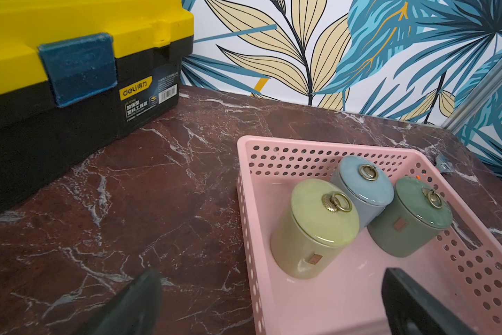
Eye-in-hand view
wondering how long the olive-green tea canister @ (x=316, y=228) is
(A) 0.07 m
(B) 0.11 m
B
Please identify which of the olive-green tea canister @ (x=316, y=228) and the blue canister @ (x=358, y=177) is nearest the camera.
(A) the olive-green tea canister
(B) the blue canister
A
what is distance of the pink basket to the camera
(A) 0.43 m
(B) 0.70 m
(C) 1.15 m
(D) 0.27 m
D
